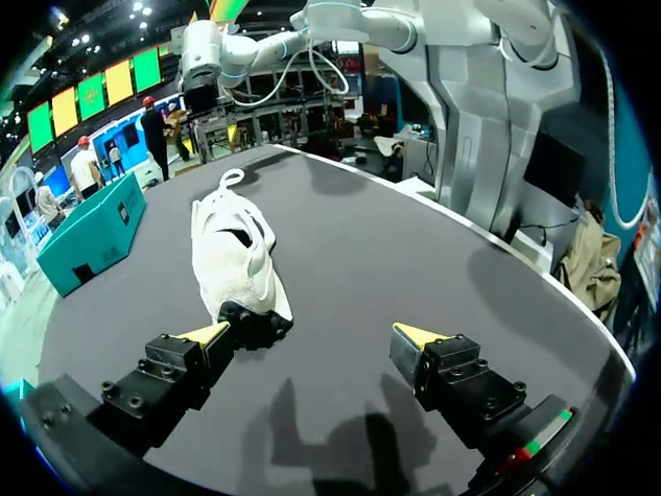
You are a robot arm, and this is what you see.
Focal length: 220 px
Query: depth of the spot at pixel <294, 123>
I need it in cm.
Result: Its depth is about 243.5 centimeters.
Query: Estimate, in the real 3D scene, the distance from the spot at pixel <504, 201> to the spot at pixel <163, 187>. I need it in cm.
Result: Estimated: 126.3 centimeters.
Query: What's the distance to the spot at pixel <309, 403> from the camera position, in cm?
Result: 16.0 centimeters from the camera.
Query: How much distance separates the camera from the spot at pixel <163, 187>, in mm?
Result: Looks like 700 millimeters.
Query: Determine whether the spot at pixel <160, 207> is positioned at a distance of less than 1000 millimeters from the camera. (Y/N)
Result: Y.
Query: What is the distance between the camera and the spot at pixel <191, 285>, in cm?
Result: 27.9 centimeters, roughly.
